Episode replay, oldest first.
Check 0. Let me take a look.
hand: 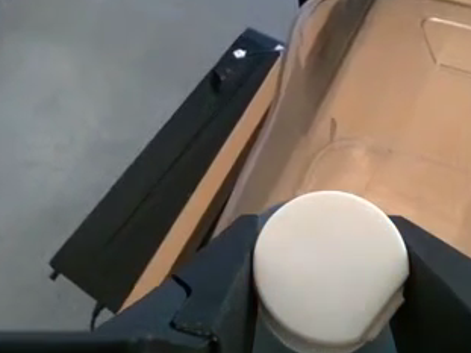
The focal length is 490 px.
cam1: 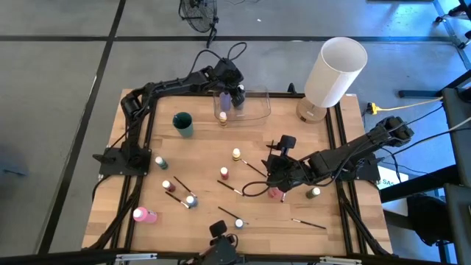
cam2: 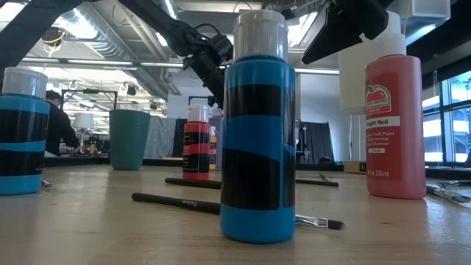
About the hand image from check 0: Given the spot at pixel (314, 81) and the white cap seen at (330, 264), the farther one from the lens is the spot at pixel (314, 81).
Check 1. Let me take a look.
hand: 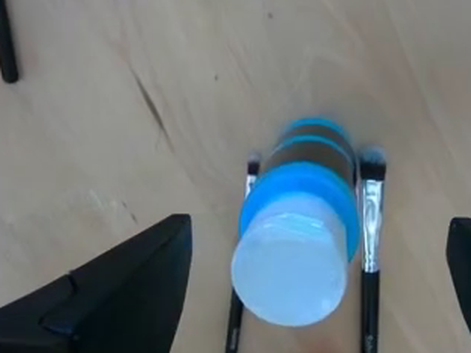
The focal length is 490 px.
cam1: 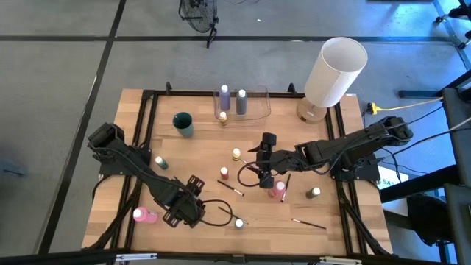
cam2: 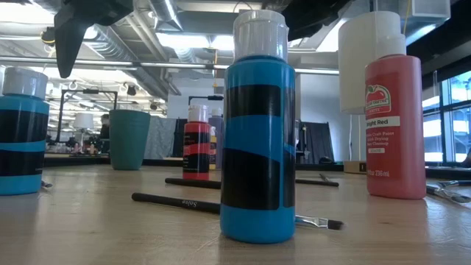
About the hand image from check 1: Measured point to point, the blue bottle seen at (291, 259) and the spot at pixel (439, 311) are 0.14 m apart.
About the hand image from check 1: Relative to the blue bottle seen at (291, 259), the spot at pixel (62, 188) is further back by 0.12 m.
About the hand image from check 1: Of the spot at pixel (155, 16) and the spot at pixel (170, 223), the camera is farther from the spot at pixel (155, 16).
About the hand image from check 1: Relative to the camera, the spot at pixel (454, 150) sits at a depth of 0.19 m.
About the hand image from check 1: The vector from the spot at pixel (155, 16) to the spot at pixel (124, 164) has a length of 0.07 m.
